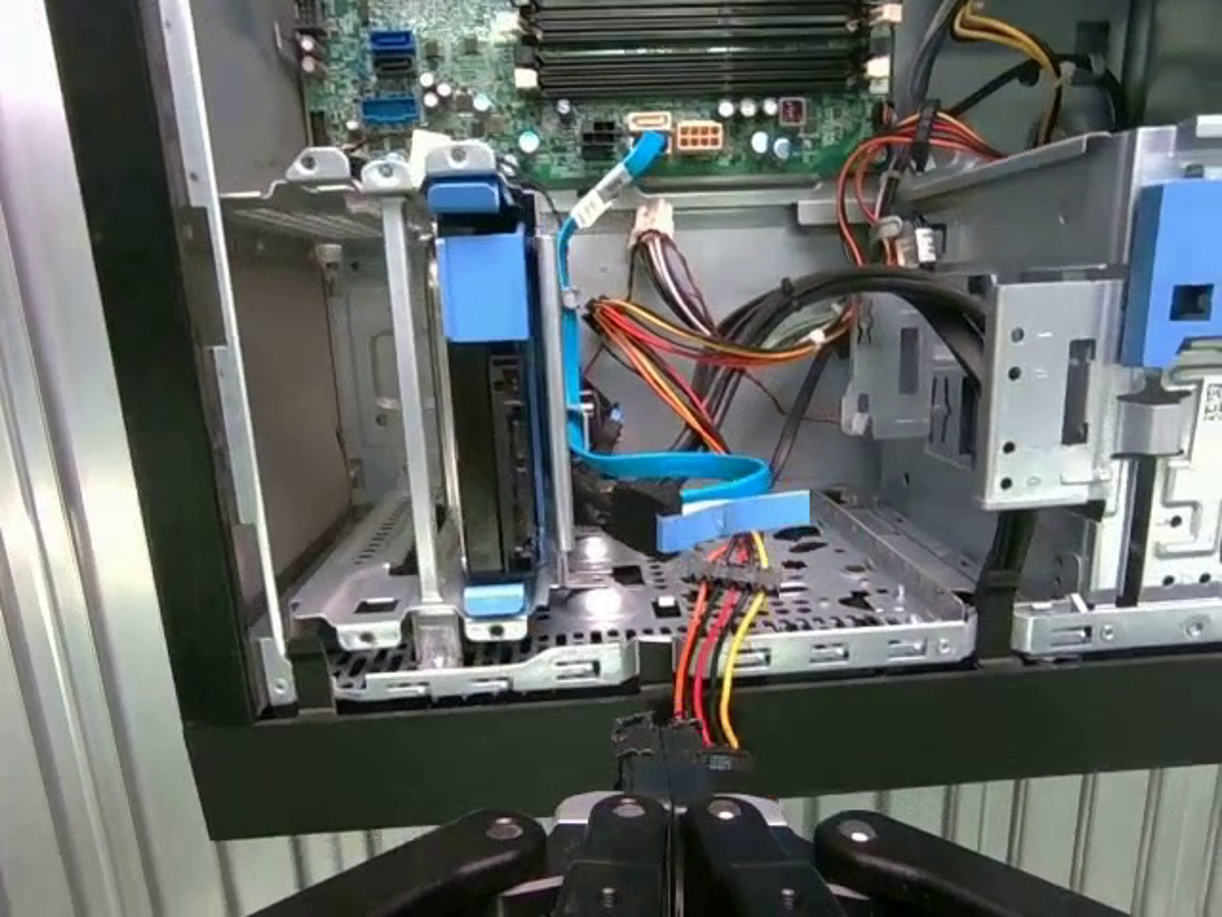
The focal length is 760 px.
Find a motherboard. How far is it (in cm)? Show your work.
Pixel: (753, 86)
Edge pixels: (304, 93), (869, 93)
Size in the image = 869 - 304 = 565 px
Real size ≈ 23.7 cm
Distance = focal length * real size / size in the image = 760 * 23.7 / 565 = 31.9 cm
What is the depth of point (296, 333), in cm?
29.7
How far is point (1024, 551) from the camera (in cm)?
22.8
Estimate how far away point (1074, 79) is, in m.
0.331
